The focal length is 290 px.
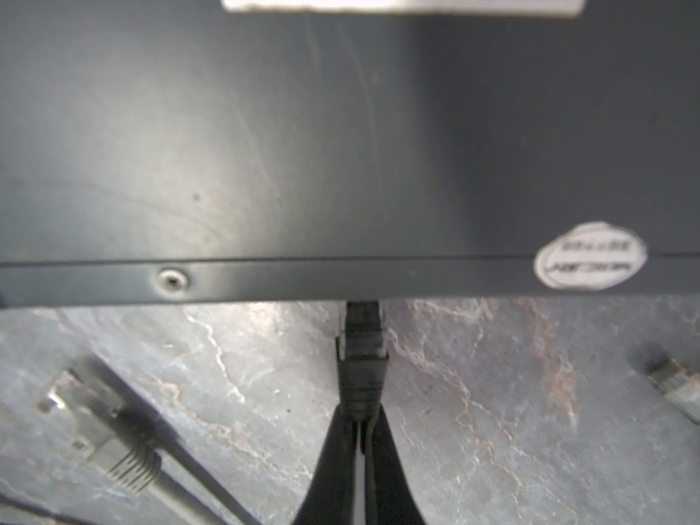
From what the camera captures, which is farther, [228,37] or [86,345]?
[86,345]

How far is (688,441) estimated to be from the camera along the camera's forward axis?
0.116 metres

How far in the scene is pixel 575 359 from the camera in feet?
0.315

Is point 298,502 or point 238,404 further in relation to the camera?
point 298,502

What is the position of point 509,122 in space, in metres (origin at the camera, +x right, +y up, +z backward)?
(0.025, 0.020, -0.044)

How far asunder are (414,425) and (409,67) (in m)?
0.106

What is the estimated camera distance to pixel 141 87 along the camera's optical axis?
4.2cm

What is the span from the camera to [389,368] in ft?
0.315

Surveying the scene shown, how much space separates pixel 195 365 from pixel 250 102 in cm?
8.0

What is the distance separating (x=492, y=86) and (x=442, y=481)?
0.446 ft

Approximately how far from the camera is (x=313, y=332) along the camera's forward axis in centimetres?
8.9

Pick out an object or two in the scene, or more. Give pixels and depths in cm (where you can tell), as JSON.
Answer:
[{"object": "switch", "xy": [340, 159], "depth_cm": 4.7}, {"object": "black plug", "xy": [363, 346]}]

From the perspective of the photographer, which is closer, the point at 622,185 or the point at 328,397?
the point at 622,185

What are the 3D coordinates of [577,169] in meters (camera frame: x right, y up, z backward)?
(0.037, 0.014, -0.047)

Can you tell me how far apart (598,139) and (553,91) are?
0.036 ft

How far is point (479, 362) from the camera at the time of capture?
0.096 m

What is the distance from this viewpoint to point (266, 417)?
10.5 centimetres

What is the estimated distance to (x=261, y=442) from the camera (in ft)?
0.363
